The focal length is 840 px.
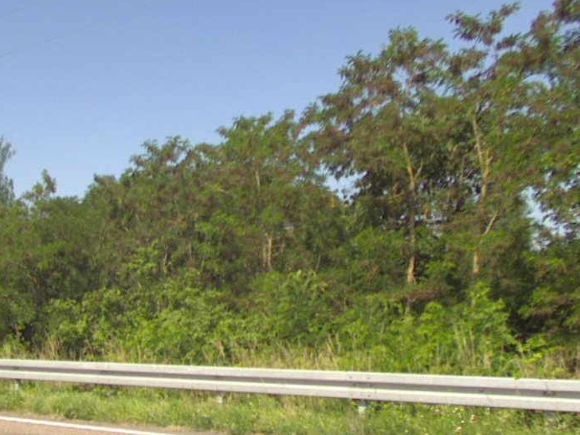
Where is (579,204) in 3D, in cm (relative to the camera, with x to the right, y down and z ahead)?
(521, -16, 1698)

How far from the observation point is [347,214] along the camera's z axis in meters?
24.4

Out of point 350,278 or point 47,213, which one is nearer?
point 350,278

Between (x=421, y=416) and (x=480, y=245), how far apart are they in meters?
9.34

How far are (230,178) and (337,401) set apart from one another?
1448 cm

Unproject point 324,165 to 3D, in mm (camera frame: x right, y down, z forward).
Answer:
(770, -1185, 20973)

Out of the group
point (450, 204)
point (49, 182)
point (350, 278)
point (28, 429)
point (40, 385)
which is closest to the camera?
point (28, 429)

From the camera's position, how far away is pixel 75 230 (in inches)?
1003

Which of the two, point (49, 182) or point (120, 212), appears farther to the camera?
point (49, 182)

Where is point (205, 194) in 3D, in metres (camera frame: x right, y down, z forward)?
(-2.12, -0.58, 21.08)

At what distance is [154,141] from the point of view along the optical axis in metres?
21.4

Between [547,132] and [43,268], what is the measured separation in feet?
42.7

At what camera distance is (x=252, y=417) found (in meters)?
9.94

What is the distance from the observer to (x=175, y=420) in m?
10.5

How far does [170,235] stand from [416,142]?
7508 mm

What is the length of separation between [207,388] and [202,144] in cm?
1609

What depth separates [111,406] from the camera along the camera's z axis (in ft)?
36.5

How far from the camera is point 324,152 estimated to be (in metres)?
20.8

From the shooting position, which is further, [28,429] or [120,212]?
[120,212]

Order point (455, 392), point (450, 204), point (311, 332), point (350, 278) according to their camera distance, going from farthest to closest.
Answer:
1. point (450, 204)
2. point (350, 278)
3. point (311, 332)
4. point (455, 392)

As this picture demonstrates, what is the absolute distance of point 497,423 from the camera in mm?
8562

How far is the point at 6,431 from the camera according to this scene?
9925 millimetres

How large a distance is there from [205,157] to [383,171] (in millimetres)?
4519
